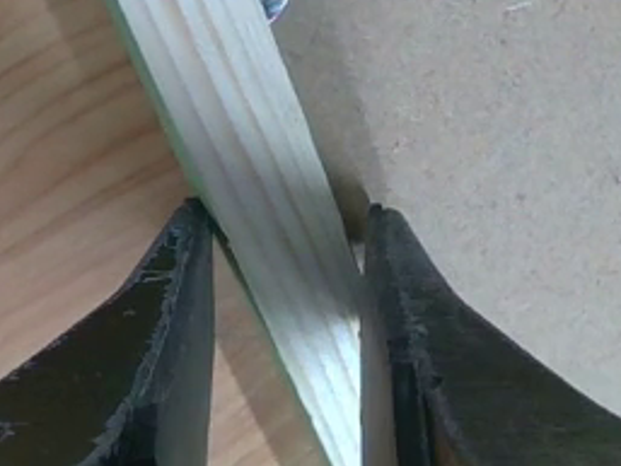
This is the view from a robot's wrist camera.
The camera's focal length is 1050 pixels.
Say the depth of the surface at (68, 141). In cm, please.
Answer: Its depth is about 14.0 cm.
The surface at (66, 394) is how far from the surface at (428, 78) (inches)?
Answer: I'd say 3.3 in.
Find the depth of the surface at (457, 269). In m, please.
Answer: Its depth is about 0.173 m.
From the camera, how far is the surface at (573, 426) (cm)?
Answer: Estimated at 7.9 cm.
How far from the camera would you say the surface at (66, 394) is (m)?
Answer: Roughly 0.084 m.
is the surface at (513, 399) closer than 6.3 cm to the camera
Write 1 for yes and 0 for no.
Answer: 0
